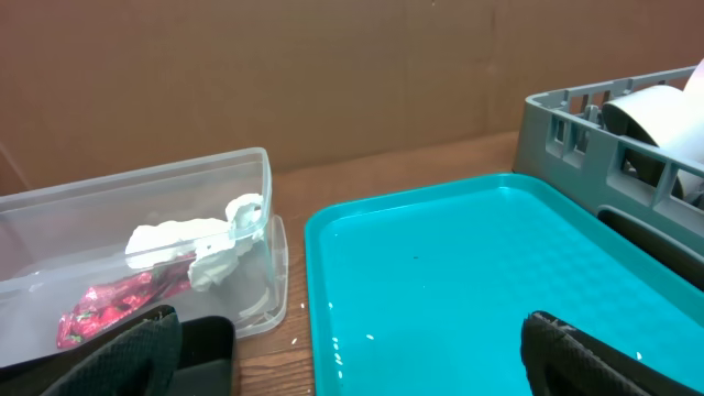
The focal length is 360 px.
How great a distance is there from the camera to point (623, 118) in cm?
34.1

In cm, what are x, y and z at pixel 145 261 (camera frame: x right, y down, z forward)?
(-15.5, 4.6, 26.4)

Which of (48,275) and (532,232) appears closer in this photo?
(48,275)

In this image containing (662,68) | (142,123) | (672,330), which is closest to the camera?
(672,330)

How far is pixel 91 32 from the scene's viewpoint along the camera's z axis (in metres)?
0.498

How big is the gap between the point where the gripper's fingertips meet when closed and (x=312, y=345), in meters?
0.212

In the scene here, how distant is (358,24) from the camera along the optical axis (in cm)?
53.3

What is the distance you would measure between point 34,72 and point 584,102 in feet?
2.591

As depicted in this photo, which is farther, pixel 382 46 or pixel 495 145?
pixel 495 145

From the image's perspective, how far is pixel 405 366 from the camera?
269 millimetres

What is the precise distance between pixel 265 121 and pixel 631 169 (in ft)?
1.606

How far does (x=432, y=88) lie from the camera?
0.594 m

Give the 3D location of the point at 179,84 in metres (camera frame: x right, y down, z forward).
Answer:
(-0.266, -0.176, 0.544)

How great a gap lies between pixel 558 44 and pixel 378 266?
499 mm

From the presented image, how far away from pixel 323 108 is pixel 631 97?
405mm

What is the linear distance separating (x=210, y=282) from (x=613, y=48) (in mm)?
716

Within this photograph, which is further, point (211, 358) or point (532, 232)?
point (532, 232)

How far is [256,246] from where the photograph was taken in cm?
28.2

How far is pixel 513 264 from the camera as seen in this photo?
1.143 feet

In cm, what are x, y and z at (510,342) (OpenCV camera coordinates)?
(12.2, 11.1, 27.4)

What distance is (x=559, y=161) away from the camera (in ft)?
1.386

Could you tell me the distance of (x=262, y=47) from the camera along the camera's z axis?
532 millimetres

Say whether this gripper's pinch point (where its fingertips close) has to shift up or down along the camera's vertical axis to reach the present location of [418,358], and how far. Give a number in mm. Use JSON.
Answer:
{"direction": "down", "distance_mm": 88}

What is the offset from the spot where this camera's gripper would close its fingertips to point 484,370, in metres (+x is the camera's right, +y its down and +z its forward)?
(0.096, 0.091, 0.163)

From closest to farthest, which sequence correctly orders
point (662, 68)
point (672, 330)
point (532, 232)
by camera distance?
point (672, 330), point (532, 232), point (662, 68)

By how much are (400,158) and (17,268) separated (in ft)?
1.757

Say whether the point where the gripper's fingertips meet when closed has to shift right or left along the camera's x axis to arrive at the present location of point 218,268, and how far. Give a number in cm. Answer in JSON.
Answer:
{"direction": "left", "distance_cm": 10.6}
